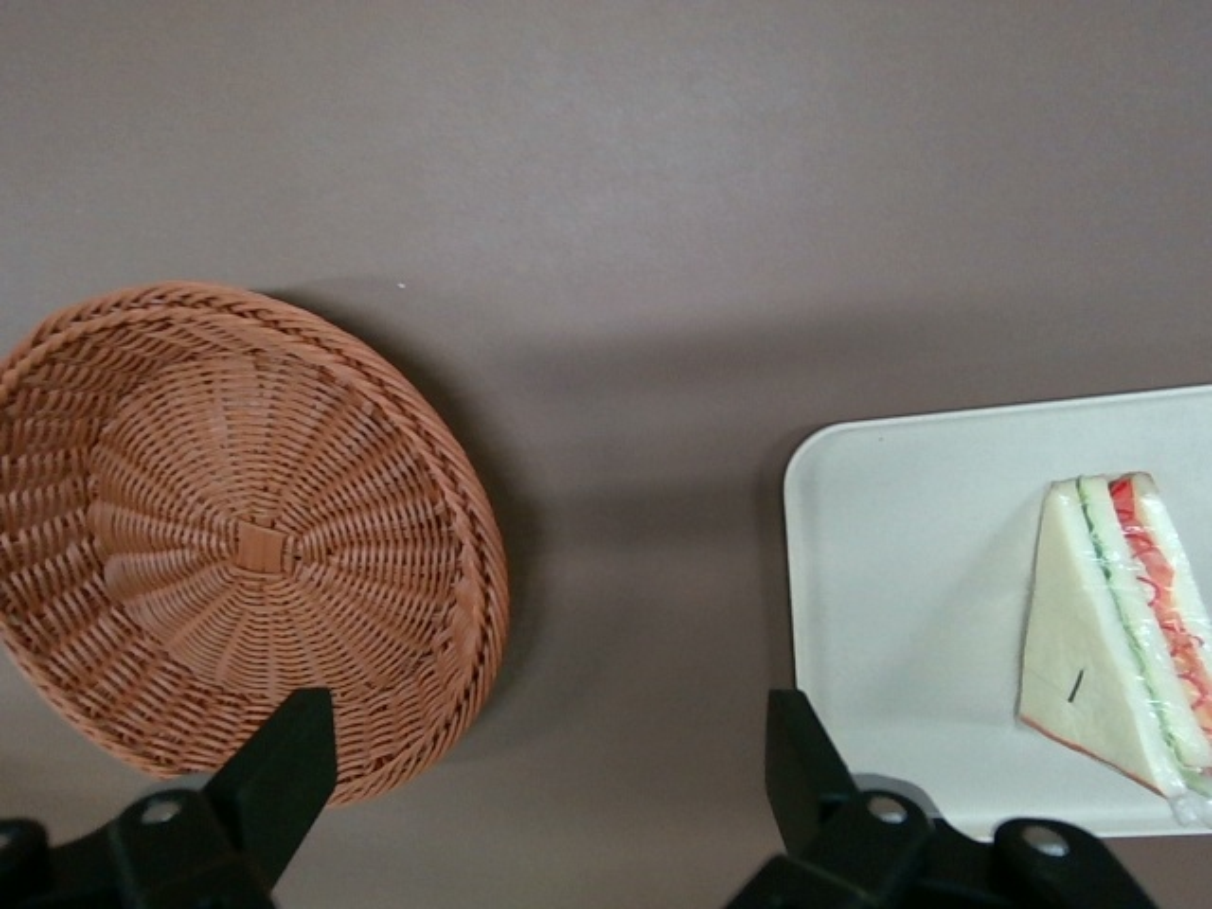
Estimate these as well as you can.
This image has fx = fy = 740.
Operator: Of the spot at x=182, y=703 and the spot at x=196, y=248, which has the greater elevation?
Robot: The spot at x=182, y=703.
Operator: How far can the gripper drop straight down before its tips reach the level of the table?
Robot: 237 mm.
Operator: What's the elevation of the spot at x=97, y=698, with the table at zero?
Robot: 44 mm.
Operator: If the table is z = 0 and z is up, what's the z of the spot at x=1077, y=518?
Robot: 20 mm.
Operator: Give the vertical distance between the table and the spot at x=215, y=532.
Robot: 17 mm.
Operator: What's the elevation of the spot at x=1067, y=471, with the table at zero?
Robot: 0 mm.
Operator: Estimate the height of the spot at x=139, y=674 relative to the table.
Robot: 24 mm.
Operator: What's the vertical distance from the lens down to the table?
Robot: 377 mm.
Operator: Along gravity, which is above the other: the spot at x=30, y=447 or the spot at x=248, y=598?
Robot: The spot at x=30, y=447.
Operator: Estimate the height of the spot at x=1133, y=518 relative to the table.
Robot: 23 mm.
